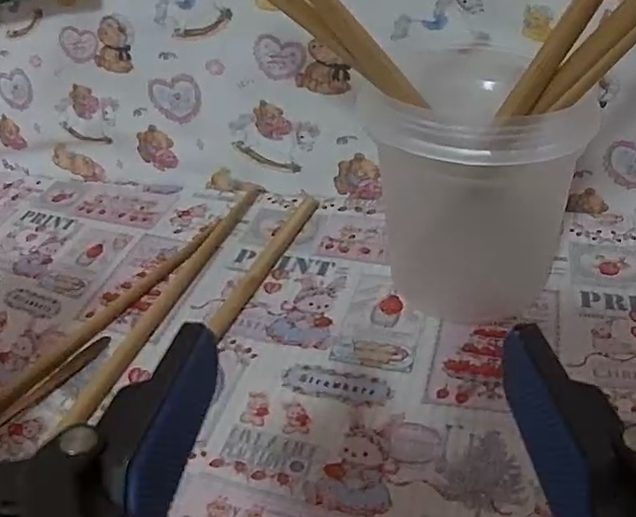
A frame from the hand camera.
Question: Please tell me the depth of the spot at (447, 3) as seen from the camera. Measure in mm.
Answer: 225 mm

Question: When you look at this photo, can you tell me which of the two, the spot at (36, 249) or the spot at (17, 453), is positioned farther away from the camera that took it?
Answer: the spot at (36, 249)

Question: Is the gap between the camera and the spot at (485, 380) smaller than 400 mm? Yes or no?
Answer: yes

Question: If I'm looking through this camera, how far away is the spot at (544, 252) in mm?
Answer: 212 mm

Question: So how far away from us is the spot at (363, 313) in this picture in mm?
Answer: 245 mm

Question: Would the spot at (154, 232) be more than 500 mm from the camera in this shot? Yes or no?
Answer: no

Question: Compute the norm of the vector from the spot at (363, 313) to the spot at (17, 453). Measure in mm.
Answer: 169 mm

